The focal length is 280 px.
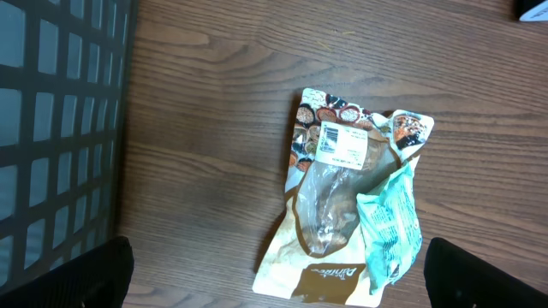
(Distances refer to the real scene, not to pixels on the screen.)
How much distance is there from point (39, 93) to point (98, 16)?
0.274 ft

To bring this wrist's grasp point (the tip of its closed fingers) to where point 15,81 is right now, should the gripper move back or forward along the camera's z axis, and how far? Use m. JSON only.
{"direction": "forward", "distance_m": 0.036}

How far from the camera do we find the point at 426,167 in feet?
1.03

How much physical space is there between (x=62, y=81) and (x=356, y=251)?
291mm

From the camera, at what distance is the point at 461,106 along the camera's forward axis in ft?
1.00

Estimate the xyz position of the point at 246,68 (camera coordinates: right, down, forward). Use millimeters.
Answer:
(-31, -90, 289)

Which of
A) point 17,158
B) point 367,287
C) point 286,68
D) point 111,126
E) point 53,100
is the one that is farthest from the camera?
point 367,287

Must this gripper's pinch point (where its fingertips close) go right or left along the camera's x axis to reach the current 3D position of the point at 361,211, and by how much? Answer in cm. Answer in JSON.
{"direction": "right", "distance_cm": 8.5}

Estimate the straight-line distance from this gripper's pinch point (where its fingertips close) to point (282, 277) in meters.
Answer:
0.24

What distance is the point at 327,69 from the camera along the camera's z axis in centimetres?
29.3

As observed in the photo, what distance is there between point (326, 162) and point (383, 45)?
0.455 ft

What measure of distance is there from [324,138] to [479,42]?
0.667 feet

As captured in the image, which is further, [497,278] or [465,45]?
[465,45]

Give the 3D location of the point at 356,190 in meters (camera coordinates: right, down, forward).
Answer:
(0.083, 0.036, 0.284)

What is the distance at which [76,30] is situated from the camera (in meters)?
0.17

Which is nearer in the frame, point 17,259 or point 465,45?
point 17,259

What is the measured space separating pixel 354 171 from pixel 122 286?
23.5cm

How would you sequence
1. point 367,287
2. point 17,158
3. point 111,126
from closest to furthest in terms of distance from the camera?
point 17,158 → point 111,126 → point 367,287

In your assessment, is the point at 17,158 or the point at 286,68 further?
the point at 286,68

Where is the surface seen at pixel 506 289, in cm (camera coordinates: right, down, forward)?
(5.3, 3.1, 6.3)

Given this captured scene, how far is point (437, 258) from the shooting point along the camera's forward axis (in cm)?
8.5

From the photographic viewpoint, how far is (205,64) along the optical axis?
0.29 meters

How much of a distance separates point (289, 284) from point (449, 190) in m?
0.21

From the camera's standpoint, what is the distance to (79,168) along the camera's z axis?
0.20 meters

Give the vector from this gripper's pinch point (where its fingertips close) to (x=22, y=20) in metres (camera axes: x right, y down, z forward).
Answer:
(-0.119, -0.098, 0.035)

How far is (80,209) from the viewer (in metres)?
0.21

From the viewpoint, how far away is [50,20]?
149mm
